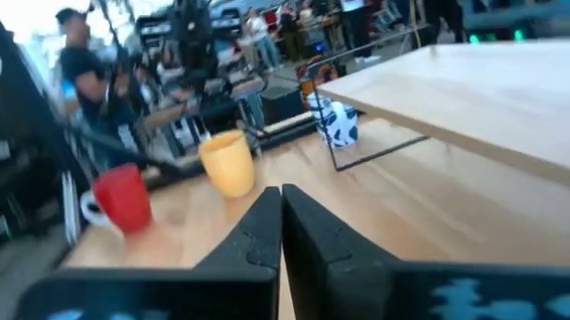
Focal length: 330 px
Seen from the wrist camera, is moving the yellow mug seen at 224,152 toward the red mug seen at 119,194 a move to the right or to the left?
left

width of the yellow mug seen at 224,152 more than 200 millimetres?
Nope.

